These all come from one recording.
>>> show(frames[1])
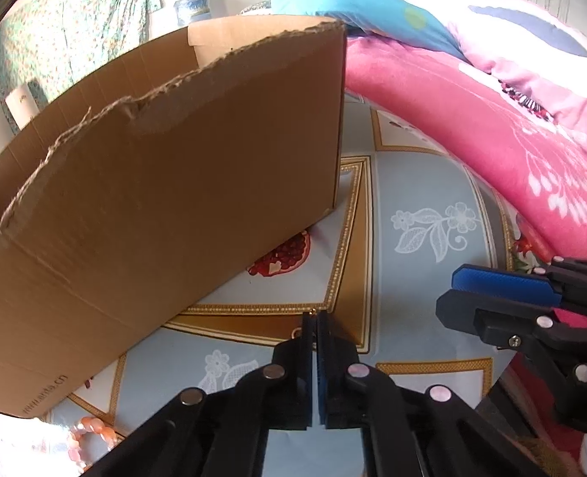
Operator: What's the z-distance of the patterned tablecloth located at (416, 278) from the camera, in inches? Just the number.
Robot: 5.2
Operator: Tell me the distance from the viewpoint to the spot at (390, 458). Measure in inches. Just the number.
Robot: 1.5
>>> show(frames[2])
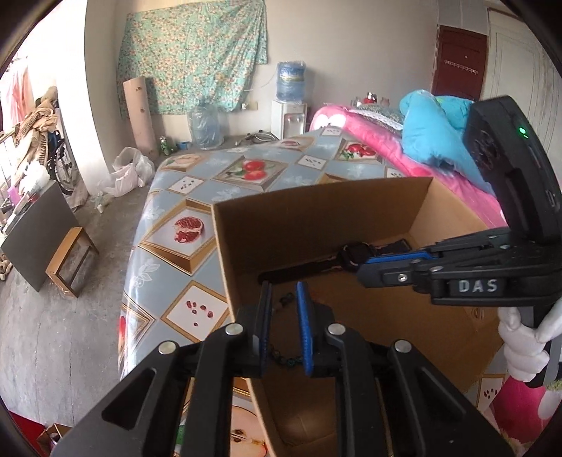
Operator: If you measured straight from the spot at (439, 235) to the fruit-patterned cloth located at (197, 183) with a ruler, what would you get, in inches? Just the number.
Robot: 17.9
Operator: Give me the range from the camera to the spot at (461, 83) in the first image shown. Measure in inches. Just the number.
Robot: 9.6
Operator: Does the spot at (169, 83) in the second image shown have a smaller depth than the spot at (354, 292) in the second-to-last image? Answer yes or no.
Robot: no
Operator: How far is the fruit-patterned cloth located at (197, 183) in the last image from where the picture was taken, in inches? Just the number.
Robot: 16.5
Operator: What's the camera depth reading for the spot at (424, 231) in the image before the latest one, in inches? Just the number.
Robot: 5.6
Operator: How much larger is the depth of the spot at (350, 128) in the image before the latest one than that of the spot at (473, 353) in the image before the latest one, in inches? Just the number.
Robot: 3.6
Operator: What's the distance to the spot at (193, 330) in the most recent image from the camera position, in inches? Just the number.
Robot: 8.3
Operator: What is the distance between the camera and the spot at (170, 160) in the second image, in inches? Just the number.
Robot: 20.0
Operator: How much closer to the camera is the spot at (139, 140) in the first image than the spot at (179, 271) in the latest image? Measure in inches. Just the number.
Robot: 7.9
